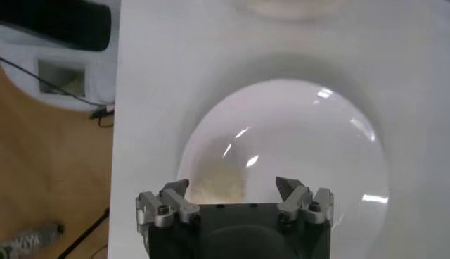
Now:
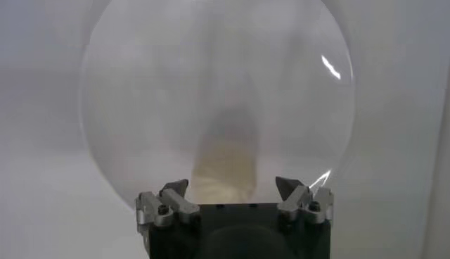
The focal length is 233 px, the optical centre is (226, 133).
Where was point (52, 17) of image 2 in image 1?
[161, 122]
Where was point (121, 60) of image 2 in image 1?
[206, 153]
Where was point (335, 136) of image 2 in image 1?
[370, 215]
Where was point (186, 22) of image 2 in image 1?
[252, 125]
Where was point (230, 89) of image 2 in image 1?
[282, 173]
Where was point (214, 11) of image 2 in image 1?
[274, 117]
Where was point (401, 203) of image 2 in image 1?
out of view
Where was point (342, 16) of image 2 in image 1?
[376, 116]
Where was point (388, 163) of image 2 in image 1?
[424, 241]
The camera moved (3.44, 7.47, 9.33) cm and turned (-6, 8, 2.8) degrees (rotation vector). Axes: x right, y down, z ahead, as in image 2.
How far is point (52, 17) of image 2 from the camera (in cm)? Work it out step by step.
In image 1: (161, 122)
Lens distortion: small
With the camera's turn undone = (161, 122) rotated by (6, -8, -2.8) degrees = (122, 100)
Disparity in y = 100 - 17 = 83 px
Pixels from centre = 100 - 133 = -33 px
Depth = (focal length * move down - pixels from centre * move ahead) / disparity = (233 * 7.47 - (-33) * 9.33) / 83 = (1740.51 - (-307.89)) / 83 = 2048.4 / 83 = 24.7 cm
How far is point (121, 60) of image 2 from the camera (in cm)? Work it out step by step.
In image 1: (206, 153)
Lens distortion: small
With the camera's turn undone = (206, 153) rotated by (6, -8, -2.8) degrees = (173, 130)
Disparity in y = 130 - 60 = 70 px
Pixels from centre = 130 - 133 = -3 px
Depth = (focal length * move down - pixels from centre * move ahead) / disparity = (233 * 7.47 - (-3) * 9.33) / 70 = (1740.51 - (-27.99)) / 70 = 1768.5 / 70 = 25.3 cm
